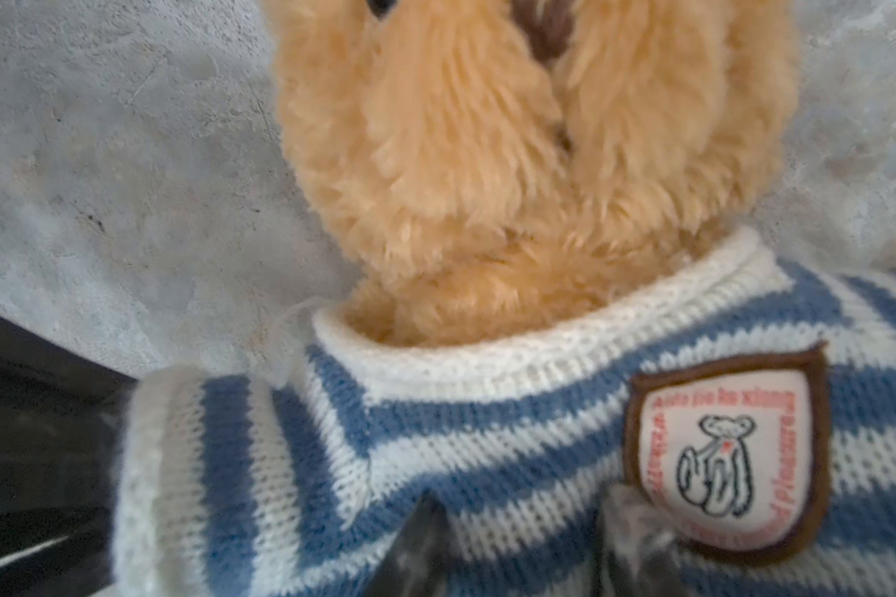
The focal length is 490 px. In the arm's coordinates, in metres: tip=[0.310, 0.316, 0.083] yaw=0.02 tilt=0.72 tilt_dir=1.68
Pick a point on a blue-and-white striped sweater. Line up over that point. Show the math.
Blue-and-white striped sweater: at (521, 422)
Spot straight below the gripper: (506, 518)
Offset right in the image ≈ 0.004 m
Offset up in the image ≈ 0.018 m
Image right, in the arm's axes = (cos(yaw), sin(yaw)) = (cos(0.02), sin(0.02)) = (1.000, 0.020)
Image up, in the arm's axes = (-sin(yaw), cos(yaw)) = (-0.020, 1.000)
Move = offset right · image right + offset up · image up = 0.004 · (1.000, 0.020) + 0.018 · (-0.020, 1.000) = (0.004, 0.018) m
Target = tip + move = (0.310, 0.316) + (0.004, 0.018) = (0.314, 0.334) m
Distance to move = √(0.004² + 0.018²) = 0.018 m
Lined up to begin with (within 0.02 m)? 0.018 < 0.02, so yes
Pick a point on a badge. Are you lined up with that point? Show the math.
Badge: at (727, 454)
Spot straight below the gripper: (506, 518)
Offset right in the image ≈ 0.036 m
Offset up in the image ≈ 0.013 m
Image right, in the arm's axes = (cos(yaw), sin(yaw)) = (cos(0.02), sin(0.02)) = (1.000, 0.020)
Image up, in the arm's axes = (-sin(yaw), cos(yaw)) = (-0.020, 1.000)
Move = offset right · image right + offset up · image up = 0.036 · (1.000, 0.020) + 0.013 · (-0.020, 1.000) = (0.036, 0.014) m
Target = tip + move = (0.310, 0.316) + (0.036, 0.014) = (0.346, 0.330) m
Distance to move = √(0.036² + 0.014²) = 0.039 m
Lined up (within 0.02 m)? 0.039 ≥ 0.02, so no
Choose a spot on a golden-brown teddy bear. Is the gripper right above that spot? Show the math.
Golden-brown teddy bear: at (521, 25)
Spot straight below the gripper: (506, 518)
Offset right in the image ≈ 0.006 m
Offset up in the image ≈ 0.076 m
Image right, in the arm's axes = (cos(yaw), sin(yaw)) = (cos(0.02), sin(0.02)) = (1.000, 0.020)
Image up, in the arm's axes = (-sin(yaw), cos(yaw)) = (-0.020, 1.000)
Move = offset right · image right + offset up · image up = 0.006 · (1.000, 0.020) + 0.076 · (-0.020, 1.000) = (0.004, 0.076) m
Target = tip + move = (0.310, 0.316) + (0.004, 0.076) = (0.314, 0.392) m
Distance to move = √(0.004² + 0.076²) = 0.076 m
Lined up (within 0.02 m)? 0.076 ≥ 0.02, so no
